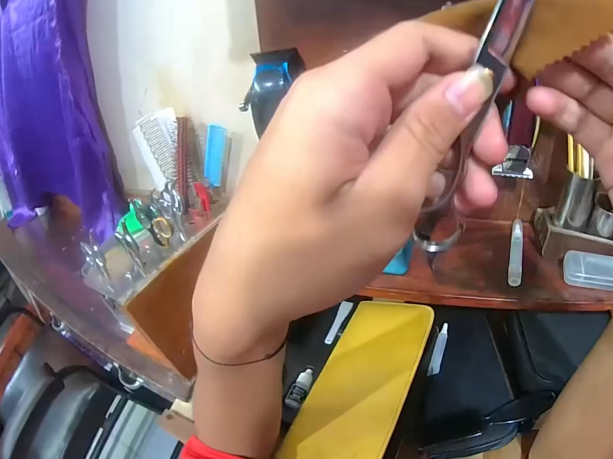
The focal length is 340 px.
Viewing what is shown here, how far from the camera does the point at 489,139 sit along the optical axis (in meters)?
0.105

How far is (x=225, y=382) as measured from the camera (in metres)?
0.161

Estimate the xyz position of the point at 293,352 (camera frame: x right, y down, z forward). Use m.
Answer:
(-0.021, 0.144, 0.381)

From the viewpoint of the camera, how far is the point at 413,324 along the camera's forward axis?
1.082 feet

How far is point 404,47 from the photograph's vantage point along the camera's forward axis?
9.2cm

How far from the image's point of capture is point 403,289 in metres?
0.295

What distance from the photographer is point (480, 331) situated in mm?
327

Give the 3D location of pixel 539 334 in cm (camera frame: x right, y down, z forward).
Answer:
(23.5, 11.7, 28.1)

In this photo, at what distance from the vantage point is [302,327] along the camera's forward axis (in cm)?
40.9

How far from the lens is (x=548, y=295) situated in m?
0.240

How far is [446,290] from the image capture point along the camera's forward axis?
11.03 inches

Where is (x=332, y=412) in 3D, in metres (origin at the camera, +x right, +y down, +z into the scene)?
(0.015, 0.166, 0.277)
